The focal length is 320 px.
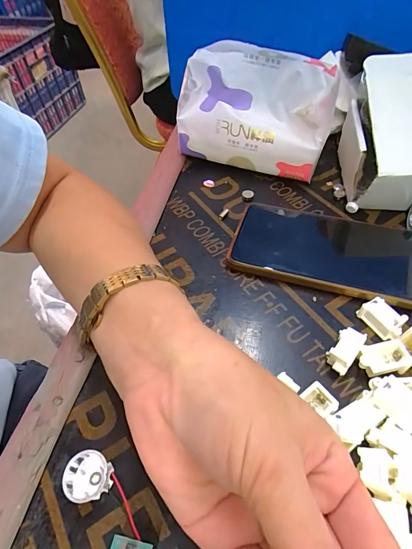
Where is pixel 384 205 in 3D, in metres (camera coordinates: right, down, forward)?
(0.162, -0.063, 0.294)

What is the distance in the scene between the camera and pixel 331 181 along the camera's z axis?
33.0 centimetres

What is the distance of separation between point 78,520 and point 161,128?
3.413ft

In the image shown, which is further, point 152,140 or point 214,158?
point 152,140

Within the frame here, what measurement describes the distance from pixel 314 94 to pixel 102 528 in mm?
352

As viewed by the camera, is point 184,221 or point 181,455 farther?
point 184,221

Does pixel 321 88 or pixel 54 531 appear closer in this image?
pixel 54 531

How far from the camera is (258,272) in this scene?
0.256m

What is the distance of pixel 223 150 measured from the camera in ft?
1.081

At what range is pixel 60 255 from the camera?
22.4cm

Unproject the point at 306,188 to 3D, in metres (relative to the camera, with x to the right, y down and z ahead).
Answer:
(0.101, -0.087, 0.325)

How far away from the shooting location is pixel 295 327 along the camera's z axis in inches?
9.07

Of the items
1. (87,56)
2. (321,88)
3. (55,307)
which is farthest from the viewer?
(87,56)

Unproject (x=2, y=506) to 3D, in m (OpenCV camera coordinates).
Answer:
(-0.104, 0.119, 0.166)

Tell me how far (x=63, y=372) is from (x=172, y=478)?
118 millimetres

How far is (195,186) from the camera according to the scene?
33.6cm

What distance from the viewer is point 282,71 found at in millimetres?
292

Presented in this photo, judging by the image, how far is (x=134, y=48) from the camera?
98.5 cm

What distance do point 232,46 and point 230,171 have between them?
0.368 ft

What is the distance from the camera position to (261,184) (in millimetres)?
335

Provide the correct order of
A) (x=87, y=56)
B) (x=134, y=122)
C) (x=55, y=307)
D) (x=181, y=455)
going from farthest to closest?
(x=134, y=122)
(x=87, y=56)
(x=55, y=307)
(x=181, y=455)

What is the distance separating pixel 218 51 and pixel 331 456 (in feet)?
1.106

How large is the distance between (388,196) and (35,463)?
32.0 centimetres
